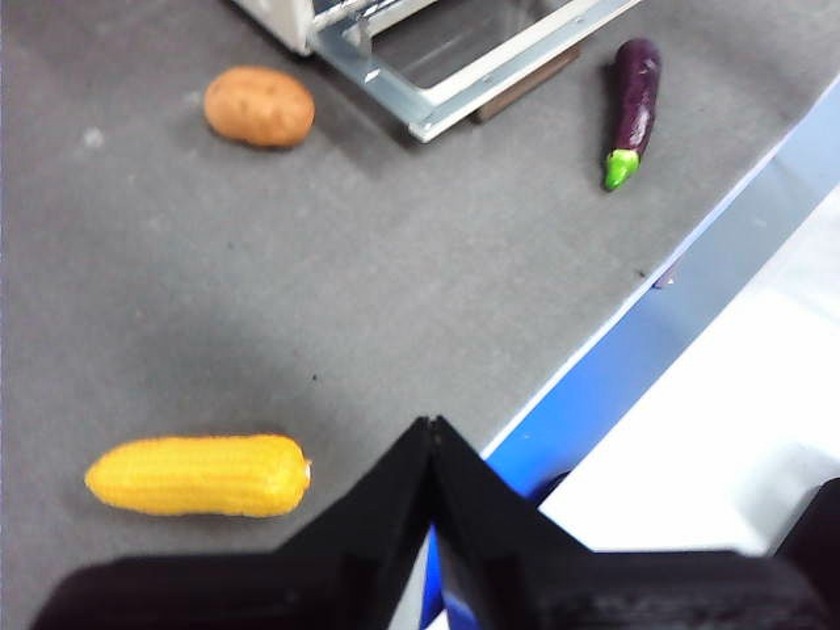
> Find: distance between gripper tips and the corn cob at column 201, row 474.
27.2cm.
> How much space is there between your fingertips and the potato at column 260, row 106?
Roughly 43.0cm.
